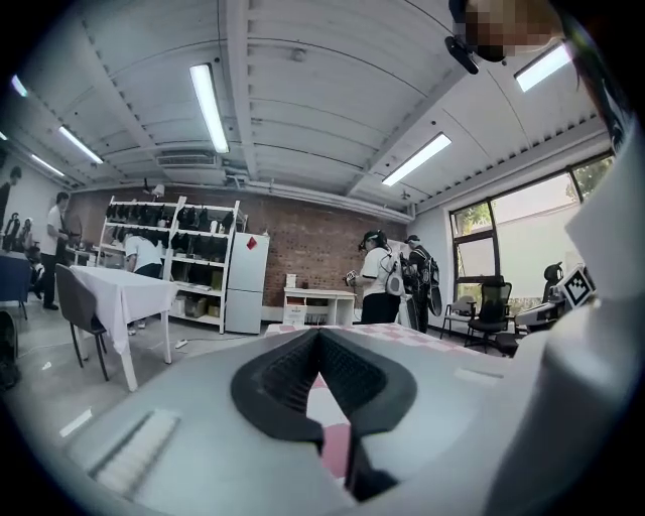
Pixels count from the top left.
[request] what depth is the spot at pixel (356, 239) at
(in feet) Round it. Format: JSON
[reply] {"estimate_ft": 11}
[request] Which lies at a shorter distance from the camera: the spot at pixel (339, 262) or the tablecloth @ (424, 339)? Format: JSON
[reply] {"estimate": "tablecloth @ (424, 339)"}
[request] what is distance of the spot at pixel (330, 206) to the camera
(in feet) Round it. Format: JSON
[reply] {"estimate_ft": 11}
[request] Is the spot at pixel (400, 231) in excess of 5.6 ft from the lens? Format: JSON
[reply] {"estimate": true}
